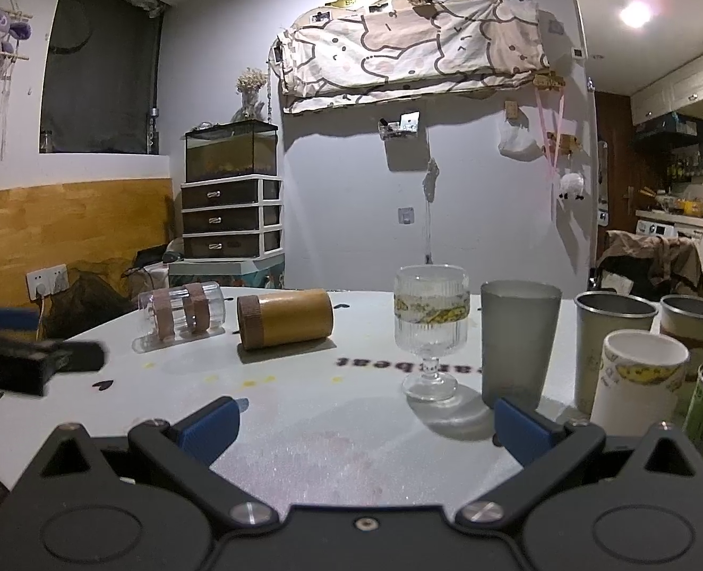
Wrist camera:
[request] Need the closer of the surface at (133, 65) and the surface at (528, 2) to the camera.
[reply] When the surface at (133, 65) and the surface at (528, 2) are compared by distance to the camera, the closer is the surface at (528, 2).
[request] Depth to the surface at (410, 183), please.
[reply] The image puts the surface at (410, 183) at a depth of 1.32 m.
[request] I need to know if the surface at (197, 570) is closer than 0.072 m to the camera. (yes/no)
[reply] yes
